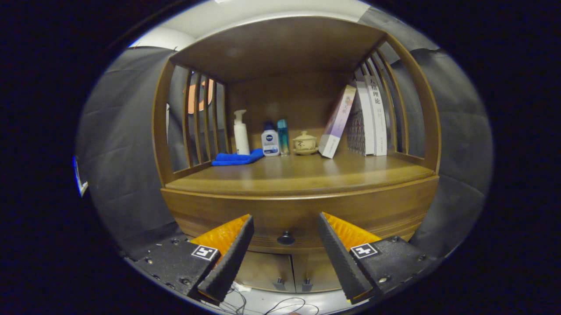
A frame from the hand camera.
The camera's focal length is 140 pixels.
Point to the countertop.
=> x=302, y=175
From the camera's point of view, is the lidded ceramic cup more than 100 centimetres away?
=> no
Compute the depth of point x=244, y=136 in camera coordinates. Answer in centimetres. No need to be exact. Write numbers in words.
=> forty-seven centimetres
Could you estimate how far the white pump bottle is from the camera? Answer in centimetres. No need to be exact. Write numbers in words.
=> forty-six centimetres
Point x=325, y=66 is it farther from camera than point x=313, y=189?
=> yes
